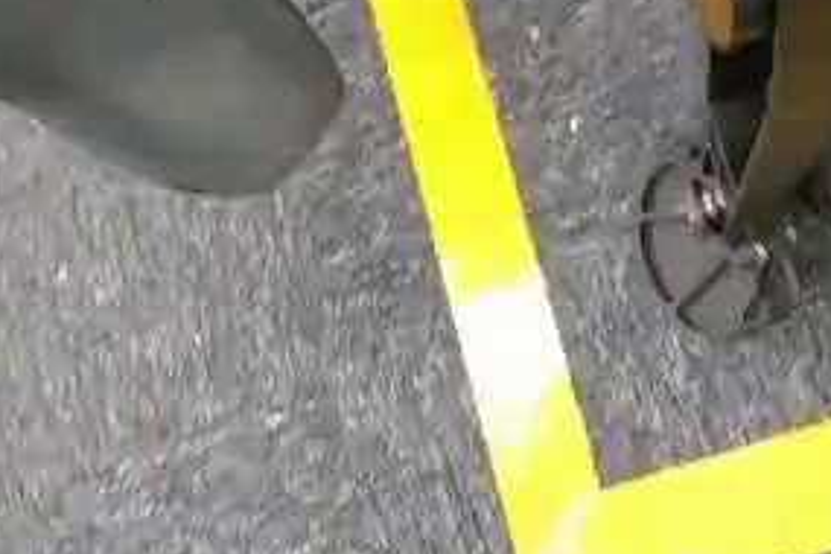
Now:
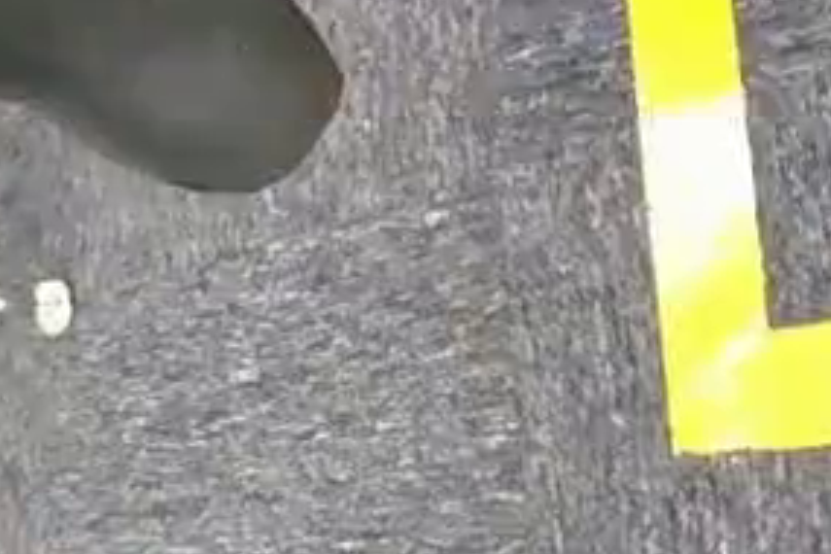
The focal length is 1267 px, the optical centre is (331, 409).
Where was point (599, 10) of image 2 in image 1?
[399, 212]
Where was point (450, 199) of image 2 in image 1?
[287, 401]
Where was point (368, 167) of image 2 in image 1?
[205, 380]
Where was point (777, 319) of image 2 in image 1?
[606, 479]
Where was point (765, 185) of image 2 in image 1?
[575, 356]
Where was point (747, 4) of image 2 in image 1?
[532, 194]
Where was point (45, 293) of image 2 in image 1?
out of view
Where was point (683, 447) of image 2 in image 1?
out of view
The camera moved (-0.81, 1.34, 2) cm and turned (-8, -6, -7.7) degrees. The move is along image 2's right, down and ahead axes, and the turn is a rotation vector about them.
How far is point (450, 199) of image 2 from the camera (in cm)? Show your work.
Same point in image 1: (287, 401)
Lens distortion: small
Without the rotation = (287, 401) rotated by (8, 6, 7.7) degrees = (433, 226)
Disparity in y = 226 - 199 = 27 px
Pixels from centre = 226 - 409 = -183 px
Depth = (focal length · move down - pixels from centre · move ahead) / disparity = (1267 · 1.34 - (-183) · 2) / 27 = (1697.78 - (-366)) / 27 = 2063.78 / 27 = 76.4 cm
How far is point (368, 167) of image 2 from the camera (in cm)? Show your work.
Same point in image 1: (205, 380)
Lens distortion: small
Without the rotation = (205, 380) rotated by (8, 6, 7.7) degrees = (354, 194)
Disparity in y = 194 - 167 = 27 px
Pixels from centre = 194 - 409 = -215 px
Depth = (focal length · move down - pixels from centre · move ahead) / disparity = (1267 · 1.34 - (-215) · 2) / 27 = (1697.78 - (-430)) / 27 = 2127.78 / 27 = 78.8 cm
